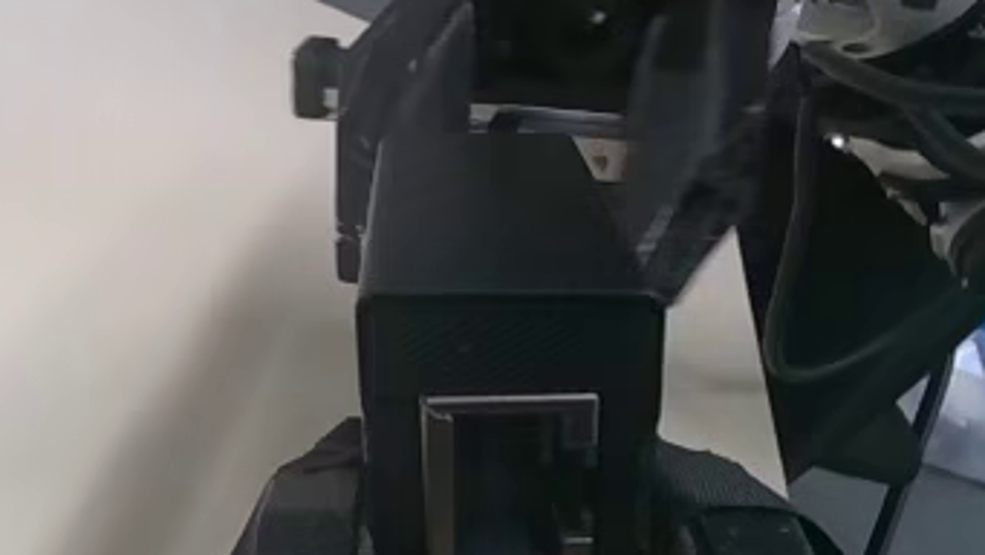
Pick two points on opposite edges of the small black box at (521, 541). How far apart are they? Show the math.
Physical size ≈ 1.8 cm
Edges: (374, 541), (645, 541)
Size in the image = 645 - 374 = 271 px
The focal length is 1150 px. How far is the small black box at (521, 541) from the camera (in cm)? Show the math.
Depth = focal length * physical size / size in the image = 1150 * 1.8 / 271 = 7.6 cm
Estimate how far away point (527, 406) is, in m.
0.076
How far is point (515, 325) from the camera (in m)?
0.076
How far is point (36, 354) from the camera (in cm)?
26.3
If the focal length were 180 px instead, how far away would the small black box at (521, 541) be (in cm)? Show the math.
Depth = focal length * physical size / size in the image = 180 * 1.8 / 271 = 1.2 cm
